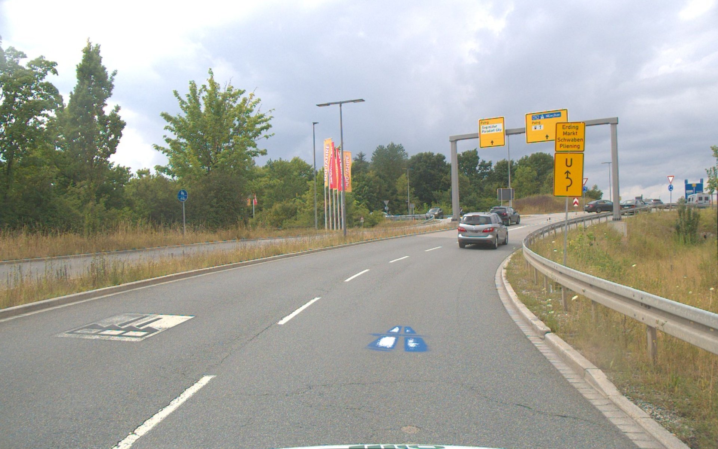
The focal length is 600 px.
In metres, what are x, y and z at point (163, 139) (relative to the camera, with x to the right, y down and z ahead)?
(-13.63, -5.24, 40.87)

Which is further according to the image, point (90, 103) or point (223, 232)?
point (223, 232)

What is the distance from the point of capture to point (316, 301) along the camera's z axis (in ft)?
37.3

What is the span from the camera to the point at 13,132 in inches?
980

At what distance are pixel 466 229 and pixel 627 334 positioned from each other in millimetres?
20209

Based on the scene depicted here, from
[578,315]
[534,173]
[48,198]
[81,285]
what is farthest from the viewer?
[48,198]

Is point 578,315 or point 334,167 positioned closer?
point 578,315

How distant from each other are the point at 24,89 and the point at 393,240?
60.0 ft

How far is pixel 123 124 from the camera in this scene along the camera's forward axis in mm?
24353

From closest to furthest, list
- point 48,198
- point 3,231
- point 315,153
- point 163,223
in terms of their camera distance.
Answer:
1. point 3,231
2. point 48,198
3. point 163,223
4. point 315,153

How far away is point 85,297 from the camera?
10.6 metres

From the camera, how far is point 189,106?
40.6m

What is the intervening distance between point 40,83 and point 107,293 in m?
17.7

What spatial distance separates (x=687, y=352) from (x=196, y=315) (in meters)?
6.80

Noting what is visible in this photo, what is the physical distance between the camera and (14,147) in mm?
26086

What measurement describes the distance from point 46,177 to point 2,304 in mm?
21464

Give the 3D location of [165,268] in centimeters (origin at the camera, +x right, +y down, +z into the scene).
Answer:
(-515, 117, 1557)

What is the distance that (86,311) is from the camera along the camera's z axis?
9417 millimetres

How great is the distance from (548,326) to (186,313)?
546 centimetres

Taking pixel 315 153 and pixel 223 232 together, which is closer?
pixel 223 232

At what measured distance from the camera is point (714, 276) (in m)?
20.0

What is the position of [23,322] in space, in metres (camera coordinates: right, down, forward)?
(-4.71, 1.33, 8.33)

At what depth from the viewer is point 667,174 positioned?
185 feet
